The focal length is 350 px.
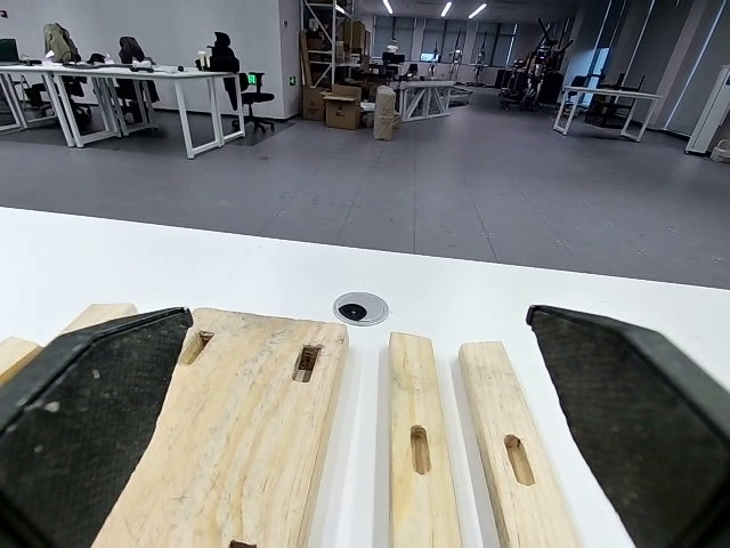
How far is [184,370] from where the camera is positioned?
24.4 centimetres

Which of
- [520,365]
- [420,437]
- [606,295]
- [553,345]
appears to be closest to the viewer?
[553,345]

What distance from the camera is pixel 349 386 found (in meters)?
0.273

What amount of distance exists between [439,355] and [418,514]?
14.4 cm

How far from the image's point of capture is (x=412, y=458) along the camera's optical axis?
20.8cm

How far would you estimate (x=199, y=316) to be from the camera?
0.295 metres

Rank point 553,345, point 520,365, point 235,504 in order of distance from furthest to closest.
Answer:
point 520,365 → point 235,504 → point 553,345

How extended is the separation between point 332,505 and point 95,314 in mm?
257

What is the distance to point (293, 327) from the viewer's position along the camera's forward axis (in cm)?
28.9

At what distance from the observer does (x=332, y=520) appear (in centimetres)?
19.5

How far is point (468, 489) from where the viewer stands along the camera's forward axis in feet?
0.697

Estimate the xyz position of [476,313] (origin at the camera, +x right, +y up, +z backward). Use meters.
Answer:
(0.119, -0.018, -0.361)

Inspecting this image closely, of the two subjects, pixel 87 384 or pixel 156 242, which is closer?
pixel 87 384

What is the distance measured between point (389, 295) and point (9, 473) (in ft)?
1.130

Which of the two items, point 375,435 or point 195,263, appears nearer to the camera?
point 375,435

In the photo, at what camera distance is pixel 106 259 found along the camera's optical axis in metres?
0.409

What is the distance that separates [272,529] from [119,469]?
4.99 inches

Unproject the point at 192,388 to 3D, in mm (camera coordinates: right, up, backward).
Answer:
(-113, -62, -232)

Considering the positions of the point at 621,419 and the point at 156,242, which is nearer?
the point at 621,419

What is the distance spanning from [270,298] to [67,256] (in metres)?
0.260

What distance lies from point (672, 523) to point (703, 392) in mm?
20

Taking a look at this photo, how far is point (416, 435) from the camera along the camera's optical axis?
224 millimetres

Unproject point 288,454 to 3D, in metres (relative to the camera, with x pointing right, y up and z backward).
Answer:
(-0.042, -0.090, -0.197)
